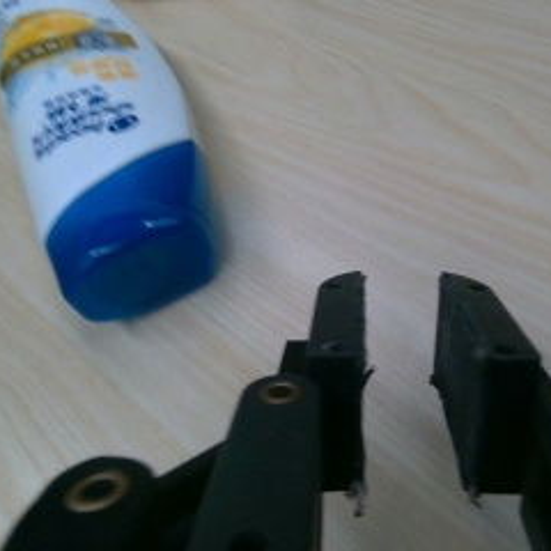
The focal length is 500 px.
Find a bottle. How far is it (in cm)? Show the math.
Position in the image: (99, 150)
Edges: (22, 169), (190, 124)
Size in the image = sqrt((190 - 22)**2 + (169 - 124)**2) = 174 px
Actual size ~ 5.3 cm
Depth = focal length * actual size / size in the image = 500 * 5.3 / 174 = 15.2 cm
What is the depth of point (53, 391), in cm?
14.4
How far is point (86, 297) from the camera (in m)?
0.134
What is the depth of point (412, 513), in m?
0.118
